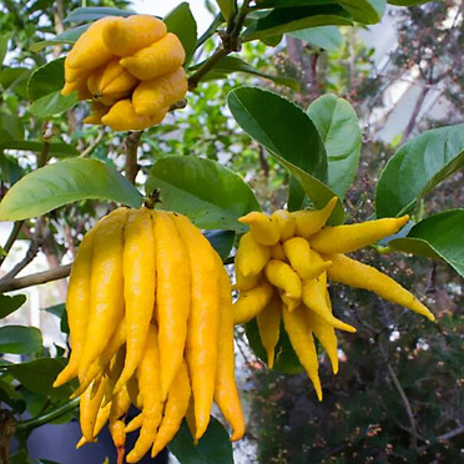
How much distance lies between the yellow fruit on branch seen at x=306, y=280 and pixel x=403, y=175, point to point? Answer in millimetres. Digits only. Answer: 152
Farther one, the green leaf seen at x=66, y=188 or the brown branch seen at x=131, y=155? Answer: brown branch
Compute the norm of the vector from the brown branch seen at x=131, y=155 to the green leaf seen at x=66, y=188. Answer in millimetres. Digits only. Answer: 133
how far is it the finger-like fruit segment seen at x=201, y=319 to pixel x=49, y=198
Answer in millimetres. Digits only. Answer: 110
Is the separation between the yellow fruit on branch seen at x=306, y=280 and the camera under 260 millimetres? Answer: No.
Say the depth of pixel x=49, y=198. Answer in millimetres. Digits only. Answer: 556
